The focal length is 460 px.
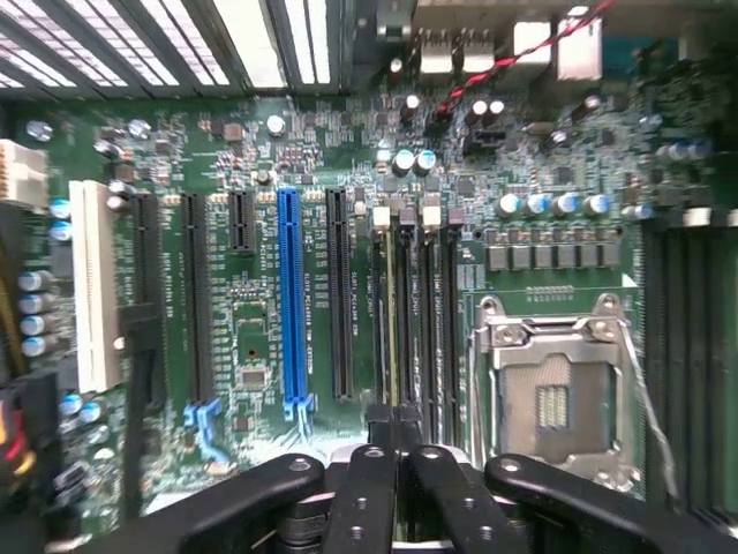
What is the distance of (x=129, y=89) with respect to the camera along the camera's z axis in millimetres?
187

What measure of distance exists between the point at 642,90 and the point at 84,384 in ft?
0.914

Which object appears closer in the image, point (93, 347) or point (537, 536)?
point (537, 536)

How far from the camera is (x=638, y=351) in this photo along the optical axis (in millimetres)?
211

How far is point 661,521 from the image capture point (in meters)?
0.080

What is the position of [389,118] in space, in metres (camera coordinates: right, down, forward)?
(0.010, -0.073, 0.203)

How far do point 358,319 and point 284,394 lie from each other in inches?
1.79

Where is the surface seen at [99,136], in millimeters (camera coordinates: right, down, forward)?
(-116, -63, 195)

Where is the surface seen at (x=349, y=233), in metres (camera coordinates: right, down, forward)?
(-0.008, -0.022, 0.202)

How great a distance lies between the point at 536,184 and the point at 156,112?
173 millimetres

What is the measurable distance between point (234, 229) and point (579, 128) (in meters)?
0.162

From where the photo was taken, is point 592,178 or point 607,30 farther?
point 592,178

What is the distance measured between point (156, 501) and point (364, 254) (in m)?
0.144

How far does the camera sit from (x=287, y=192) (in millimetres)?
191

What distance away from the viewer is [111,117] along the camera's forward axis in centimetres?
19.6

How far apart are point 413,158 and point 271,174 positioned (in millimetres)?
63

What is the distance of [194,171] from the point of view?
19.9 cm

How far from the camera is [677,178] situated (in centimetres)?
21.1

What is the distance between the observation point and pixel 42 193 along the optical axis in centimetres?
19.1

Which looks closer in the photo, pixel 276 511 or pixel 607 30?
pixel 276 511

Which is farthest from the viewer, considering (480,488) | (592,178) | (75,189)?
(592,178)

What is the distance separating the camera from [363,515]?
80mm

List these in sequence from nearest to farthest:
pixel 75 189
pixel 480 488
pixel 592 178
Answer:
pixel 480 488
pixel 75 189
pixel 592 178
